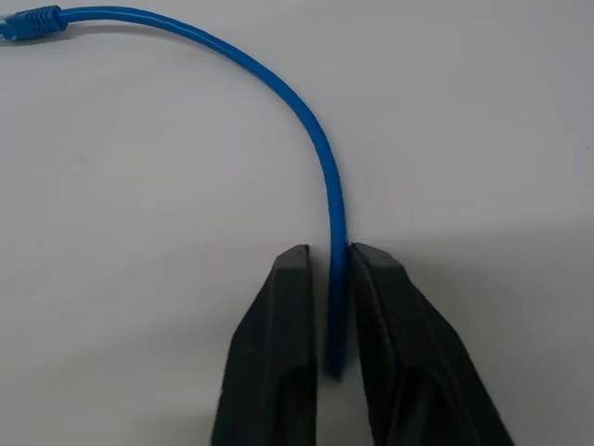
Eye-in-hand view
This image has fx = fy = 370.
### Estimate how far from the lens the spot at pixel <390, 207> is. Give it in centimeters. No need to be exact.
Approximately 10 cm.

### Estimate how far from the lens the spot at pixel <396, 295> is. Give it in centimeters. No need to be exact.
Approximately 7 cm.

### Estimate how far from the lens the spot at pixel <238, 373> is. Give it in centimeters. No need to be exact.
Approximately 6 cm.

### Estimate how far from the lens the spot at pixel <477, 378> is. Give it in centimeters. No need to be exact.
Approximately 6 cm.

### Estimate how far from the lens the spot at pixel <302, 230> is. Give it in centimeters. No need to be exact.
Approximately 10 cm.

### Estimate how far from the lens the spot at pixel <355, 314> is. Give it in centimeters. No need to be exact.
Approximately 8 cm.

